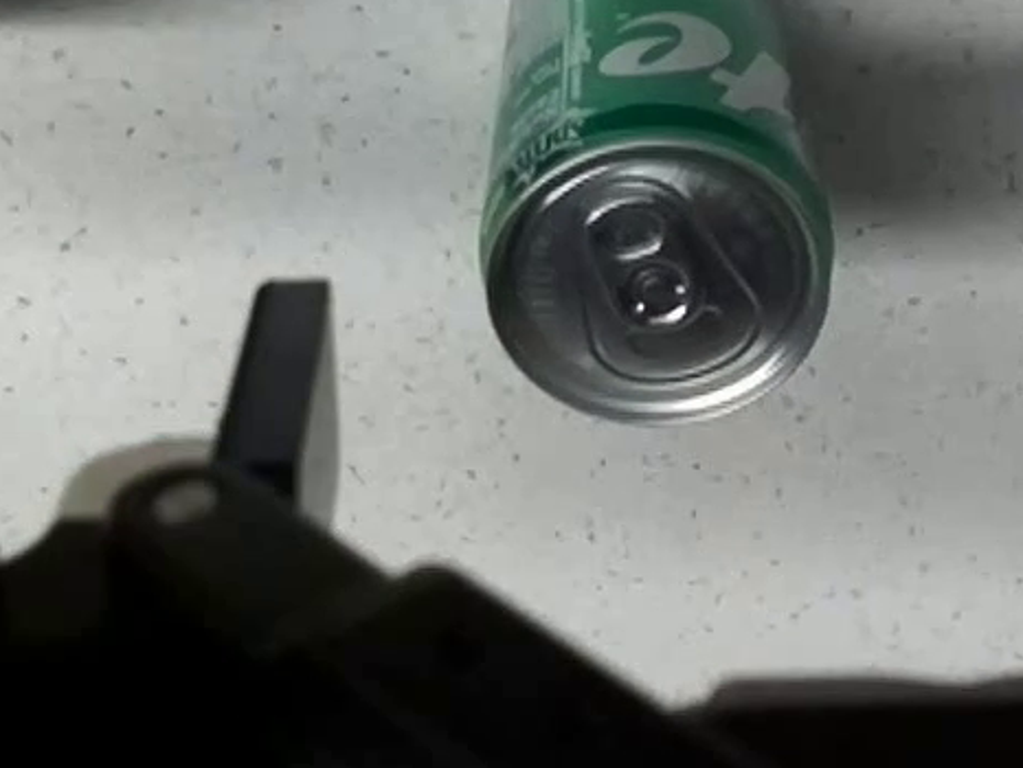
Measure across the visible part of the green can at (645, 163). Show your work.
True size ≈ 5.0 cm
Edge pixels: (492, 163), (808, 163)
Apparent size = 808 - 492 = 316 px
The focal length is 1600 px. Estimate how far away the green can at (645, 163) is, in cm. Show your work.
Distance = focal length * true size / apparent size = 1600 * 5.0 / 316 = 25.3 cm
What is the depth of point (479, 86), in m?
0.352
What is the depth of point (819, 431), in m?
0.391
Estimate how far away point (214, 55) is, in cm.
35.3
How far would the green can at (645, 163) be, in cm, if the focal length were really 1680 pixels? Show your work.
Distance = focal length * true size / apparent size = 1680 * 5.0 / 316 = 26.6 cm
